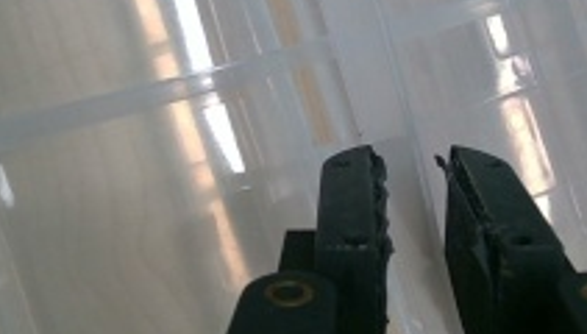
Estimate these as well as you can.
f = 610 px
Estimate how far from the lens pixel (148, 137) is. 274 mm.
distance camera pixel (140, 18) 279 mm.
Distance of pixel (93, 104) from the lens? 271 mm.
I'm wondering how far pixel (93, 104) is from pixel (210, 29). 61 mm.
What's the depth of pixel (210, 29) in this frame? 283 mm.
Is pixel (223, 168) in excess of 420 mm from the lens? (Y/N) N.
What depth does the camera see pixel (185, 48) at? 281 mm.
